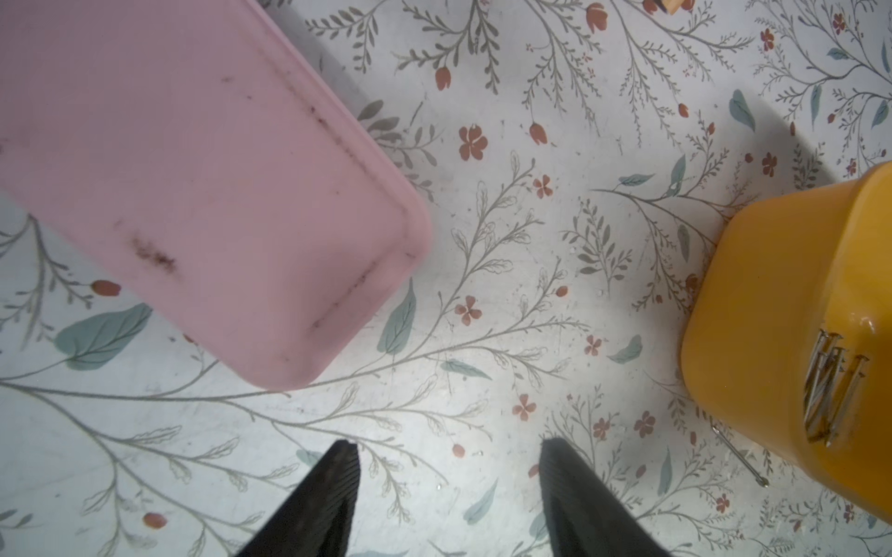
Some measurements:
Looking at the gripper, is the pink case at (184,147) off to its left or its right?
I'm going with left.
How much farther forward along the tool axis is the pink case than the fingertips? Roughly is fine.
Around 4 cm to go.
